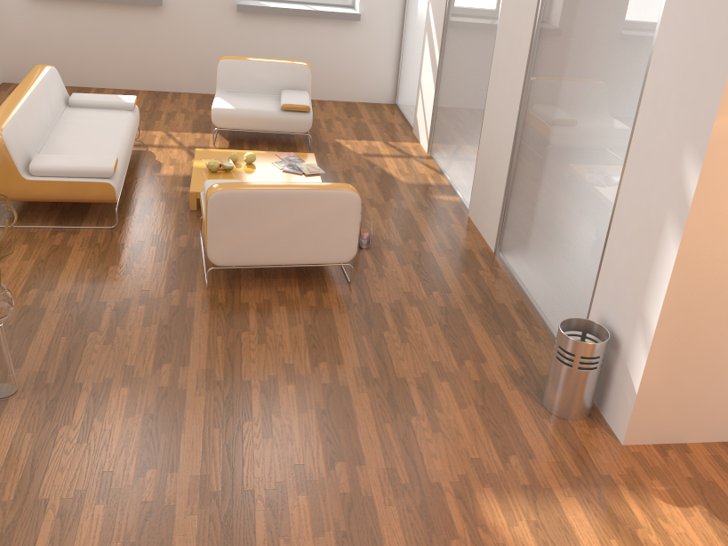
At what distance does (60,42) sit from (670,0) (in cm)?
690

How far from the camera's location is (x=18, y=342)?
4133 millimetres

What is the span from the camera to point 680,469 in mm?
3642

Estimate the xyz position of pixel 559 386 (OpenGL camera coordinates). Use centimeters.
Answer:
(97, -56, -387)

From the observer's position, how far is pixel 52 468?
333 centimetres

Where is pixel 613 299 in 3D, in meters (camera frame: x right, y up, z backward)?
(1.24, -0.13, -3.87)

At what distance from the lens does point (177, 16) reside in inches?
333

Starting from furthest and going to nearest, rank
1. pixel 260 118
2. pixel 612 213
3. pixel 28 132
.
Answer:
pixel 260 118
pixel 28 132
pixel 612 213

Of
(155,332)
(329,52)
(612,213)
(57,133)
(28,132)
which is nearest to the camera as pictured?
(612,213)

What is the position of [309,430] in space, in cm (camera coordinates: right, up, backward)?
(-25, -73, -368)

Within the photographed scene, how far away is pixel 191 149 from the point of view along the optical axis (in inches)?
280

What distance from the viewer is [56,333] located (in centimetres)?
425

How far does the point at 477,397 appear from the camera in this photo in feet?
13.2

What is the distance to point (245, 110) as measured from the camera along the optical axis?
7.17 meters

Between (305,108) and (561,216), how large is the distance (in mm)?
3362

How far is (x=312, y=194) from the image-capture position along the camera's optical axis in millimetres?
4647

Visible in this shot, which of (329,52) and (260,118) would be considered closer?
(260,118)

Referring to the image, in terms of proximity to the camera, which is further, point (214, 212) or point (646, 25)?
point (214, 212)

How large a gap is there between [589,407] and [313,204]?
194cm

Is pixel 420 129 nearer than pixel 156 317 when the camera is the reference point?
No

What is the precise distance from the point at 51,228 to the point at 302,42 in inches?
169

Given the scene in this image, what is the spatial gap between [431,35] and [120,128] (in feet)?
10.1

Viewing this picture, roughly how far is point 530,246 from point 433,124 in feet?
9.13
